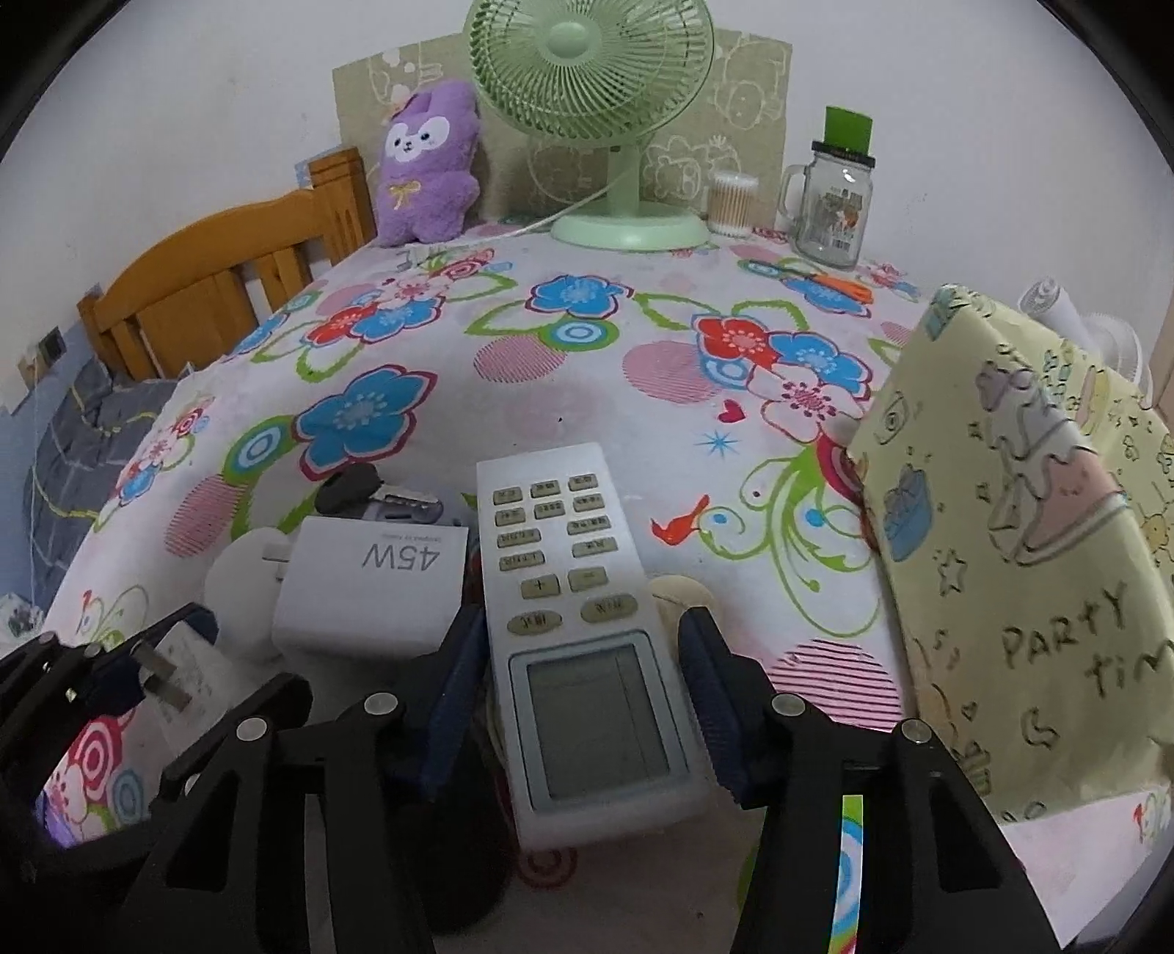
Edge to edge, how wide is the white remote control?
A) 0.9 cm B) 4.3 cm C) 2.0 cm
B
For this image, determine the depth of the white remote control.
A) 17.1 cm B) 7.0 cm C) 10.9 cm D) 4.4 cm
C
